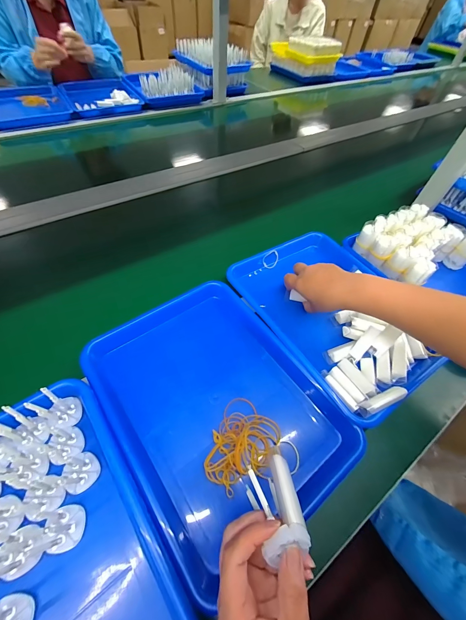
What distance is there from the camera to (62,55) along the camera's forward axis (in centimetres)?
87.1

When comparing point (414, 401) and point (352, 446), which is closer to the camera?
point (352, 446)

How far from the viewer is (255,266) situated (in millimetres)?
499

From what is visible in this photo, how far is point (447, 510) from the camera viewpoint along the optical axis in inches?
12.22

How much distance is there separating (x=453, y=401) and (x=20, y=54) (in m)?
1.606

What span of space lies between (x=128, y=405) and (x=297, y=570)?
0.252m

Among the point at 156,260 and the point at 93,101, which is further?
the point at 93,101

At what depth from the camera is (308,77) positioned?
1.270 m

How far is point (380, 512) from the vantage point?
29.3cm

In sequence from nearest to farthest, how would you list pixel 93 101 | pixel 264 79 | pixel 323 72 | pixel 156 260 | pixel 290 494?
1. pixel 290 494
2. pixel 156 260
3. pixel 93 101
4. pixel 323 72
5. pixel 264 79

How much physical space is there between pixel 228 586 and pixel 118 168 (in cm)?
161.9

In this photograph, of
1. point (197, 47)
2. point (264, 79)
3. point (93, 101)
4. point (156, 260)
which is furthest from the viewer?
point (264, 79)

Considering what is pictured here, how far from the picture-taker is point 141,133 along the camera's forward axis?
1255mm

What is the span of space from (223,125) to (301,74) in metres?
0.552

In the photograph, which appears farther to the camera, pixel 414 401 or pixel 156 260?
pixel 156 260

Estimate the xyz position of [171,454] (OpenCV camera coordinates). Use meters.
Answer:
(-0.077, 0.180, 0.319)

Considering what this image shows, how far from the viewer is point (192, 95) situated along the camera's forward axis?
3.282 ft

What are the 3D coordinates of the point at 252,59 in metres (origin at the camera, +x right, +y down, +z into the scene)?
(0.130, -1.687, 1.725)

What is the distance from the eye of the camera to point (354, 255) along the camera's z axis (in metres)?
0.512

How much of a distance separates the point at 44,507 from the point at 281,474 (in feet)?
0.772

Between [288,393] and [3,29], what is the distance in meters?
1.549

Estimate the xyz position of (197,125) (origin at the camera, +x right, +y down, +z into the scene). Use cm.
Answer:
(-17.4, -91.1, 126.3)

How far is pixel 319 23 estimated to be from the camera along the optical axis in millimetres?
1493
